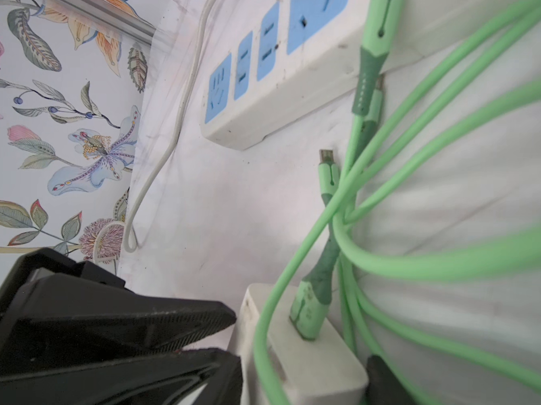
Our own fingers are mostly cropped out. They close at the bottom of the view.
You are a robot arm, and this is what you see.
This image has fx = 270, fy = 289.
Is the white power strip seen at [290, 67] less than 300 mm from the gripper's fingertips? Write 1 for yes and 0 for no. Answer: 1
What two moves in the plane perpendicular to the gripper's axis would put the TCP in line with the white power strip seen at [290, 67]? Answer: 7 mm to the left; 92 mm up
